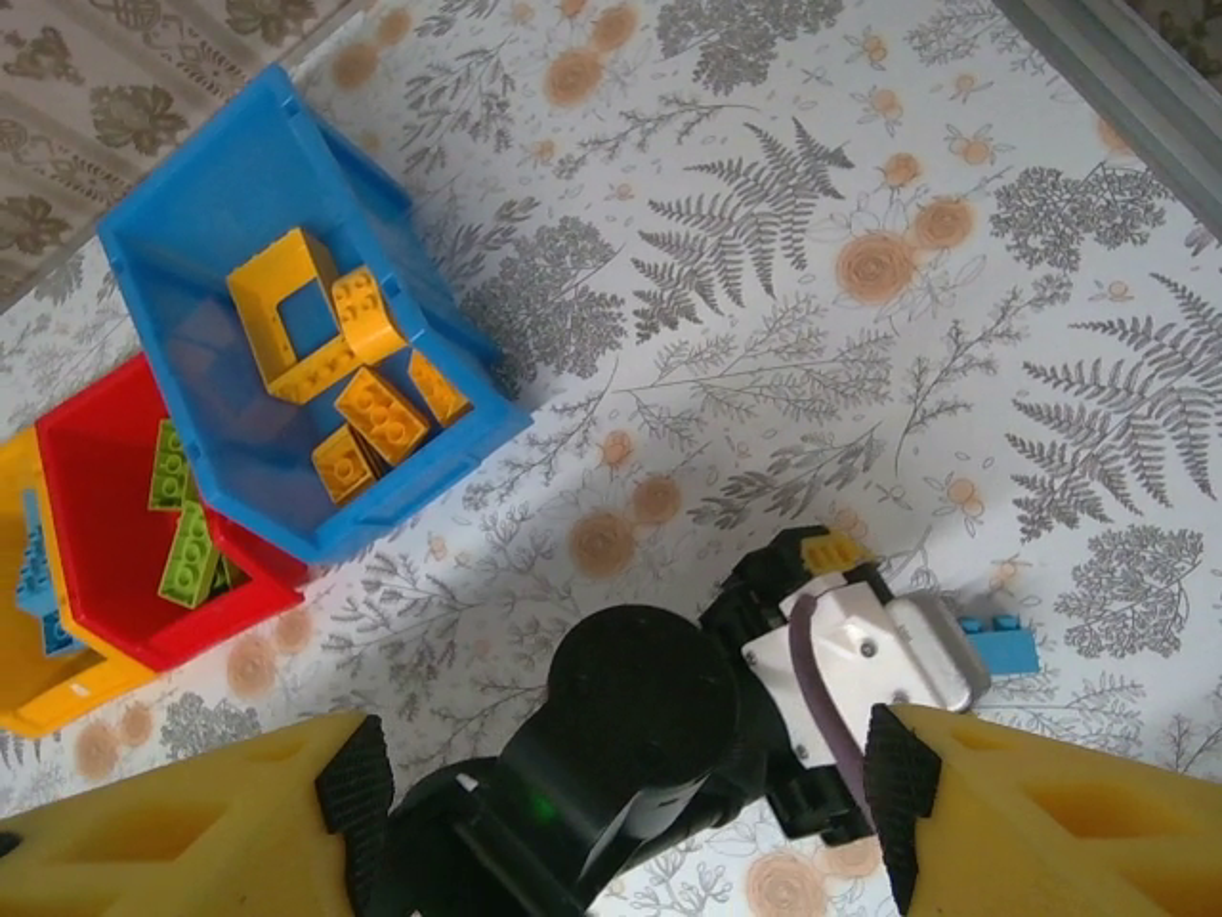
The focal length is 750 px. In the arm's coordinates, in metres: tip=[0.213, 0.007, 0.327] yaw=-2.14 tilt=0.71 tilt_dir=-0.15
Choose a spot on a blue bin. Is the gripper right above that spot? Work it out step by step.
Blue bin: pixel (163, 318)
Going straight down, the gripper lands at: (823, 635)
Error right in the picture ≈ -0.353 m
Error up in the picture ≈ 0.187 m
Picture right, in the arm's axes = (cos(yaw), sin(yaw)) = (cos(-2.14), sin(-2.14)) = (-0.539, -0.842)
Picture up, in the arm's axes = (-sin(yaw), cos(yaw)) = (0.842, -0.539)
Move = error right · picture right + error up · picture up = -0.353 · (-0.539, -0.842) + 0.187 · (0.842, -0.539) = (0.348, 0.196) m
New position = tip + move = (0.213, 0.007) + (0.348, 0.196) = (0.561, 0.203) m
Length of the move = √(0.348² + 0.196²) = 0.399 m
Lined up (within 0.02 m)? 0.399 ≥ 0.02, so no
